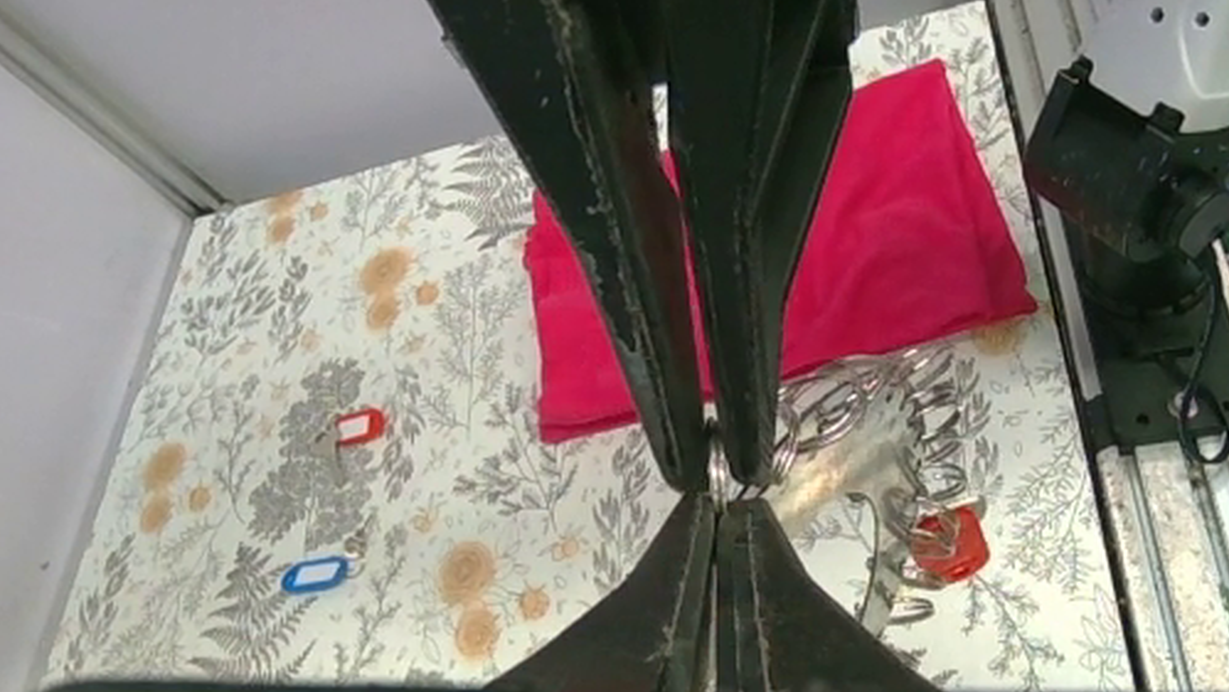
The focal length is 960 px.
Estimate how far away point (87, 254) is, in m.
0.788
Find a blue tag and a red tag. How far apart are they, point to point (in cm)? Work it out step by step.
Blue tag: pixel (316, 575), depth ≈ 62.2 cm
Red tag: pixel (951, 550), depth ≈ 49.6 cm
Gap in the image plane ≈ 38.8 cm
Depth gap = 62.2 − 49.6 = 12.6 cm
Straight-line distance = √(gap in the image plane² + depth gap²) = √(38.8² + 12.6²) = 40.8 cm
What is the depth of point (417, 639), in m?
0.574
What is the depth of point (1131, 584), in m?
0.461
